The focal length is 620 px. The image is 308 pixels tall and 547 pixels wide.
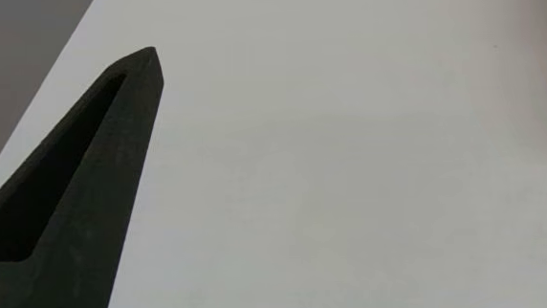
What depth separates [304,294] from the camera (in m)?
0.320

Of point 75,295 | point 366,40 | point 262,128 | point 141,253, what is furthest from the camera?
point 366,40

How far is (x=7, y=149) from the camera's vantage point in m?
0.428

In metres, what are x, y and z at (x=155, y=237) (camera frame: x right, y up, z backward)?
(-0.064, -0.046, -0.361)

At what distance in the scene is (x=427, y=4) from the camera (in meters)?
0.478

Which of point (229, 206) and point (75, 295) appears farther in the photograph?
point (229, 206)

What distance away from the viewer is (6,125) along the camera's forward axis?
1.130 meters

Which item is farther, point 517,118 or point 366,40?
point 366,40

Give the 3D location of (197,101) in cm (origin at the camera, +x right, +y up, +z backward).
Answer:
(-5.1, 3.7, -43.6)

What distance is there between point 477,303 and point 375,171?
0.101 meters

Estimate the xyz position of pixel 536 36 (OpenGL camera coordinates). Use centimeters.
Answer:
(19.5, 8.6, -43.1)

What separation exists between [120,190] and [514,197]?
0.286 m

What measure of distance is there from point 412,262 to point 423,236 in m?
0.018

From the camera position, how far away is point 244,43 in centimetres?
47.5

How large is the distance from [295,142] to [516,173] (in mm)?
137

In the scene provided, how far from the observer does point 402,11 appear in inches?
18.76

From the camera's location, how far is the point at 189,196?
14.88 inches

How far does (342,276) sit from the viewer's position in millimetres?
323

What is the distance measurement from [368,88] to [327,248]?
0.131m

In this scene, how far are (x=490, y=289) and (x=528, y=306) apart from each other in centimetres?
2.0

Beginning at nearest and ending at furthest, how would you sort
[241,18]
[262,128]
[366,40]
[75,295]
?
1. [75,295]
2. [262,128]
3. [366,40]
4. [241,18]

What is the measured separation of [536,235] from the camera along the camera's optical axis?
31.8 cm

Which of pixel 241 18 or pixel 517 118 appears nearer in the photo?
pixel 517 118
